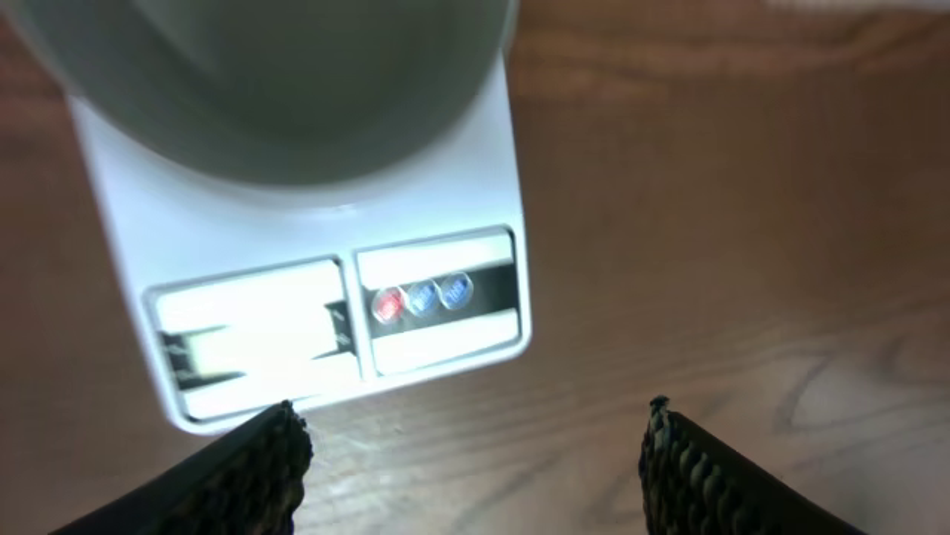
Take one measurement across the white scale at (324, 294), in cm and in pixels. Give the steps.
Actual span ≈ 15.2 cm
Edges: (118, 269), (521, 217)
Span in pixels = sqrt((521 - 118)^2 + (269 - 217)^2) = 406 px
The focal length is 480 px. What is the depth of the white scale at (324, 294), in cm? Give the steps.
Depth = focal length * actual span / span in pixels = 480 * 15.2 / 406 = 18.0 cm
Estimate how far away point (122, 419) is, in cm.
18.9
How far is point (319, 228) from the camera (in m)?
0.183
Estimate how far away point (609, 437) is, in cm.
26.5
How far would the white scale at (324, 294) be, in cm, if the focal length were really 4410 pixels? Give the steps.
Depth = focal length * actual span / span in pixels = 4410 * 15.2 / 406 = 165.1 cm
